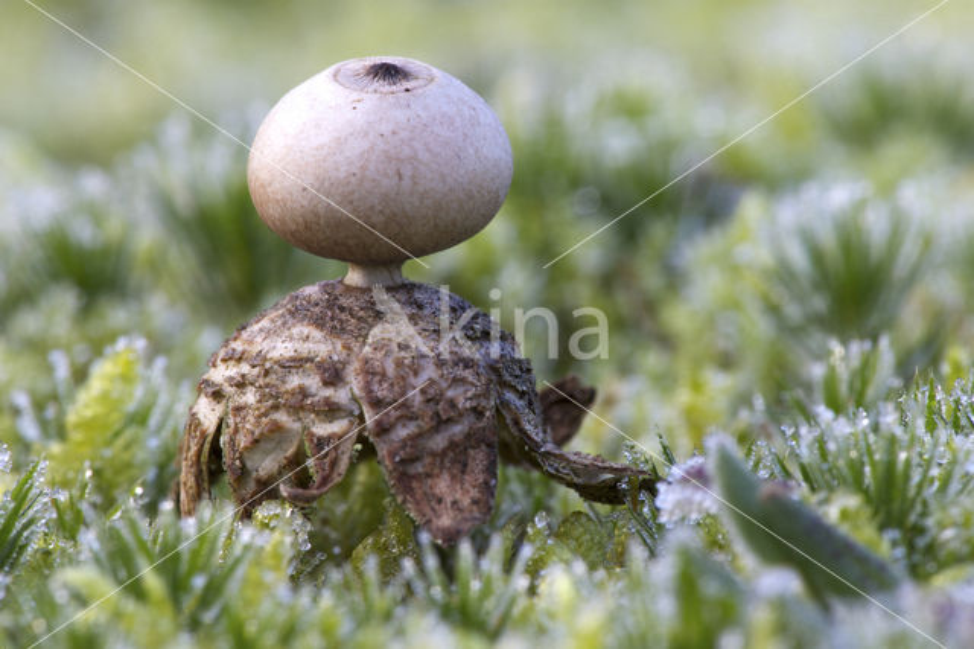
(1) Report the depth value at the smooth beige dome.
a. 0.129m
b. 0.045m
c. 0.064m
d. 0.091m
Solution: c
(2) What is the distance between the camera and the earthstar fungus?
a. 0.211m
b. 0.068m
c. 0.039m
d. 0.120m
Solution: b
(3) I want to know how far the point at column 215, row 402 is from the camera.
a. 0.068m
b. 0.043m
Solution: a
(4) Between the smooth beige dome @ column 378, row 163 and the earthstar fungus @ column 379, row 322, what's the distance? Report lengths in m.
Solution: 0.009m
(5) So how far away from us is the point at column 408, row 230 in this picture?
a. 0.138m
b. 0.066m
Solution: b
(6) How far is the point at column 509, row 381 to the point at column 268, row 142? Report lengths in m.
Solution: 0.017m
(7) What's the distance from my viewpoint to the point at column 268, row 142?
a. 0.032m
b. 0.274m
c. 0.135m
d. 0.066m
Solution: d
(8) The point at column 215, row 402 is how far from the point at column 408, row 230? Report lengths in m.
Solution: 0.014m
